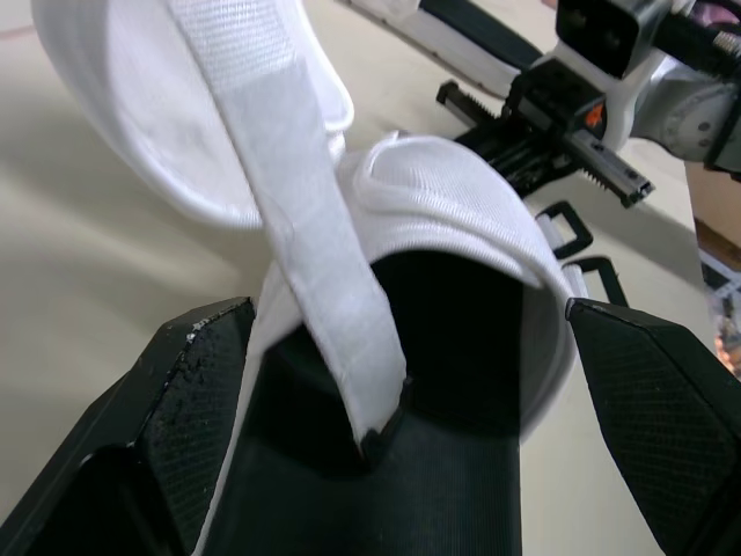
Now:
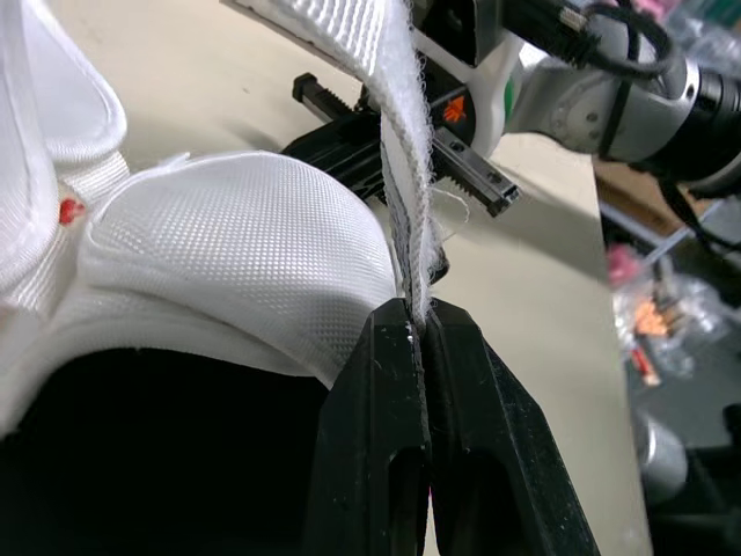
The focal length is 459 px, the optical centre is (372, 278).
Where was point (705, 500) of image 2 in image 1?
out of view
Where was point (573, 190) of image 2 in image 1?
[669, 204]
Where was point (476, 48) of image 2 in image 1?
[628, 63]
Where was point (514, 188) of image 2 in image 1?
[648, 183]
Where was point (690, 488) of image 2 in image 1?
out of view
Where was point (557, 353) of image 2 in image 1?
hidden
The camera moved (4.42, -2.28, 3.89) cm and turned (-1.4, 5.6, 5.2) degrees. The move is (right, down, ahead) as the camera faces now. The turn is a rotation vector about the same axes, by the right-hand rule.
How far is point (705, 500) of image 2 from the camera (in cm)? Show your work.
In image 1: out of view, so can't triangulate
Estimated depth ≈ 30.3 cm
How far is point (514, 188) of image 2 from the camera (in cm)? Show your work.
In image 1: (648, 183)
Lens distortion: small
Corrected for the turn = (648, 183) rotated by (1.4, -5.6, -5.2) degrees = (582, 155)
Parallax in x = 582 − 514 = 68 px
Pixels from centre = 582 − 372 = 210 px
Depth = (focal length × move right − pixels from centre × move ahead) ÷ parallax = (459 × 4.42 − 210 × 3.89) ÷ 68 = (2028.78 − 816.9) ÷ 68 = 1211.88 ÷ 68 = 17.8 cm
